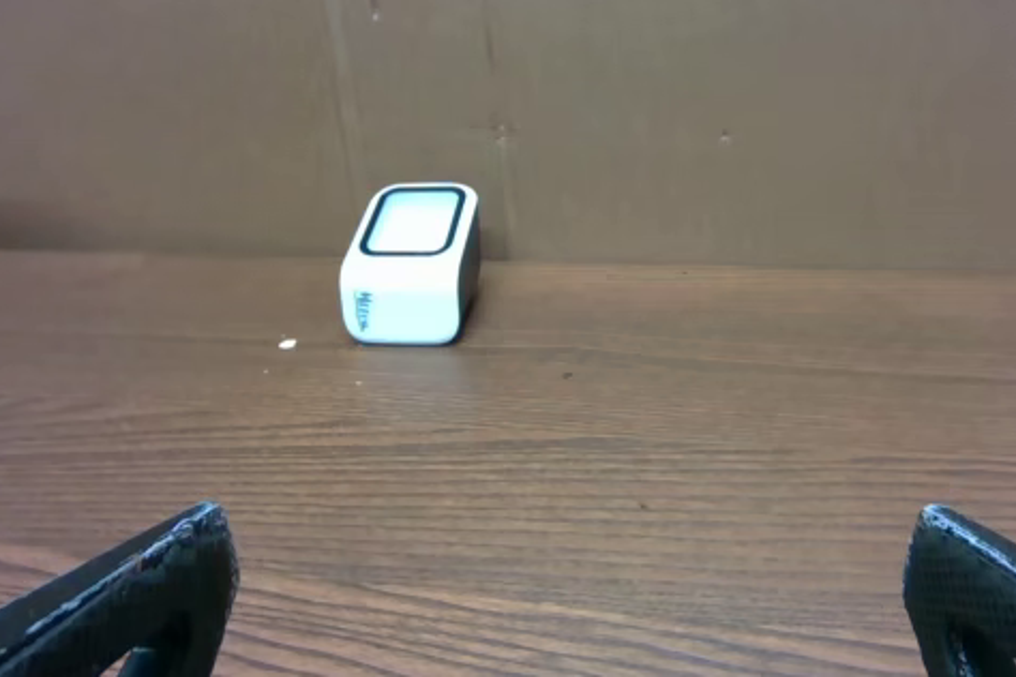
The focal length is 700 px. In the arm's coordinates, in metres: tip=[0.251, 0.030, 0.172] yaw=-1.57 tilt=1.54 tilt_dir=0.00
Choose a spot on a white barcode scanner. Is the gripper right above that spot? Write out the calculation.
White barcode scanner: pixel (412, 260)
Spot straight below the gripper: below the picture
Error right in the picture ~ -0.120 m
Error up in the picture ~ 0.399 m
Picture right, in the arm's axes = (cos(yaw), sin(yaw)) = (cos(-1.57), sin(-1.57)) = (0.001, -1.000)
Picture up, in the arm's axes = (-sin(yaw), cos(yaw)) = (1.000, 0.001)
Move = error right * picture right + error up * picture up = -0.120 * (0.001, -1.000) + 0.399 * (1.000, 0.001) = (0.399, 0.120) m
Goal = tip + move = (0.251, 0.030) + (0.399, 0.120) = (0.650, 0.150) m
Length of the move = sqrt(0.399**2 + 0.120**2) = 0.417 m
Lined up (within 0.02 m)? 0.417 >= 0.02, so no
